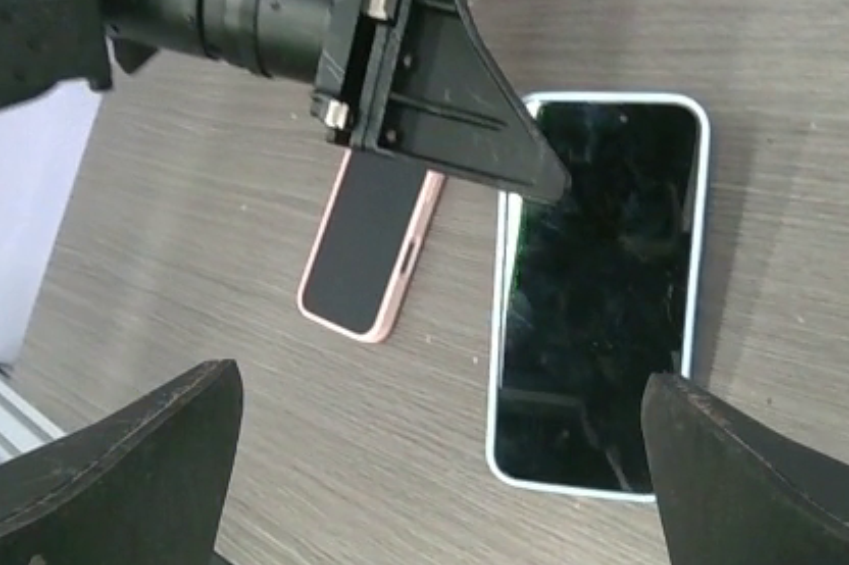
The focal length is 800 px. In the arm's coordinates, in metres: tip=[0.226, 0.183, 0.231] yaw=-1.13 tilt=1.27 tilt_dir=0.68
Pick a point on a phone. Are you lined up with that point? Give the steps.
Phone: at (596, 272)
Spot straight below the gripper: (784, 475)
Error right in the image ≈ -0.061 m
Error up in the image ≈ 0.089 m
Image right, in the arm's axes = (cos(yaw), sin(yaw)) = (cos(-1.13), sin(-1.13)) = (0.427, -0.904)
Image up, in the arm's axes = (-sin(yaw), cos(yaw)) = (0.904, 0.427)
Move = error right × image right + error up × image up = -0.061 × (0.427, -0.904) + 0.089 × (0.904, 0.427) = (0.054, 0.093) m
Target = tip + move = (0.226, 0.183) + (0.054, 0.093) = (0.280, 0.276) m
Distance to move = √(0.054² + 0.093²) = 0.108 m
Lined up (within 0.02 m)? 0.108 ≥ 0.02, so no
